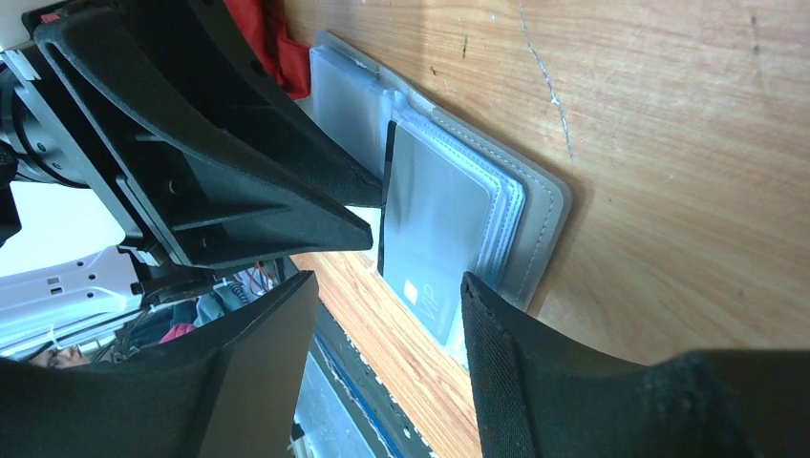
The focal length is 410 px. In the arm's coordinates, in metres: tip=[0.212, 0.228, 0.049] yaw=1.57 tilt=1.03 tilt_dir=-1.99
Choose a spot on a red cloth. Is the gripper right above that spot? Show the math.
Red cloth: pixel (282, 54)
Where the gripper would land: (442, 258)
Gap right in the picture ≈ -0.155 m
Gap up in the picture ≈ 0.060 m
Picture right, in the arm's axes = (cos(yaw), sin(yaw)) = (cos(1.57), sin(1.57)) = (0.001, 1.000)
Picture up, in the arm's axes = (-sin(yaw), cos(yaw)) = (-1.000, 0.001)
Move = gap right * picture right + gap up * picture up = -0.155 * (0.001, 1.000) + 0.060 * (-1.000, 0.001) = (-0.060, -0.155) m
New position = tip + move = (0.212, 0.228) + (-0.060, -0.155) = (0.152, 0.073) m
Length of the move = sqrt((-0.060)^2 + (-0.155)^2) = 0.166 m
Lined up (within 0.02 m)? 0.166 >= 0.02, so no
